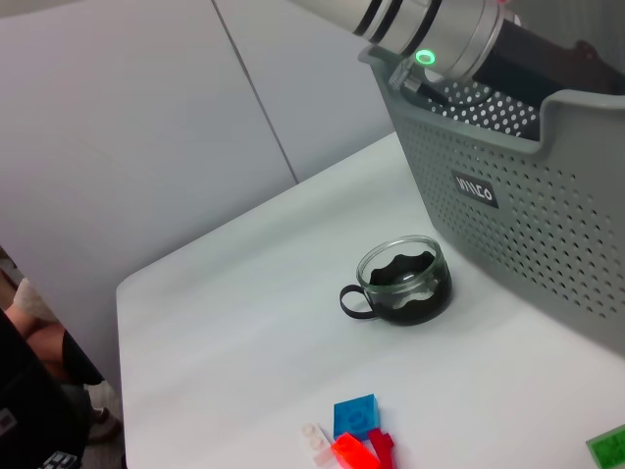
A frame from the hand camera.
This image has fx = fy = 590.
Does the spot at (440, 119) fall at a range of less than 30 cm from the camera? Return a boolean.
false
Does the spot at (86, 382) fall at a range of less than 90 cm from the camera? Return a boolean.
false
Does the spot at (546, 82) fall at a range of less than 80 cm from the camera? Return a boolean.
true
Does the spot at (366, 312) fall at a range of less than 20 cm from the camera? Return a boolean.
false
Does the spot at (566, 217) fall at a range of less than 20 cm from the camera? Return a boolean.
false
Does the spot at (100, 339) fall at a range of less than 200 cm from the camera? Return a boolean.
true
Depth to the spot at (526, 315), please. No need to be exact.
approximately 45 cm
